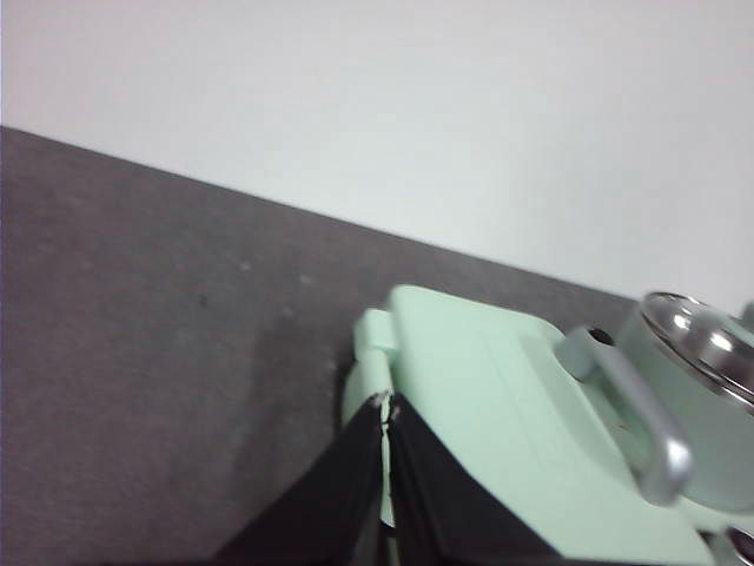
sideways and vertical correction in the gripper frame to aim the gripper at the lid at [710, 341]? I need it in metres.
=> 0.259 m to the right, then 0.123 m down
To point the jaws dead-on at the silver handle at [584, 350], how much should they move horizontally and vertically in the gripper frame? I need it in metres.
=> 0.144 m to the right, then 0.113 m down
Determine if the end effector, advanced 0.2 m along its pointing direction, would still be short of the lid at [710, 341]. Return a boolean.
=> true
